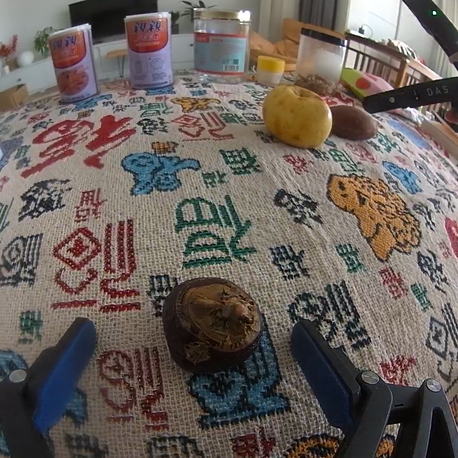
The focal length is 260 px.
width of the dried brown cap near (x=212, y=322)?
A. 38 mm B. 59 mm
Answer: A
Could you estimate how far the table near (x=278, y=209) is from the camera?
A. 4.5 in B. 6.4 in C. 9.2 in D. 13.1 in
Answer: B
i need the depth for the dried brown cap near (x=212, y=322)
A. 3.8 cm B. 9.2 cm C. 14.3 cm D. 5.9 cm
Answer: B
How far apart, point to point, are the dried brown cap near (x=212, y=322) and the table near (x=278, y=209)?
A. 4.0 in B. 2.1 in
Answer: A
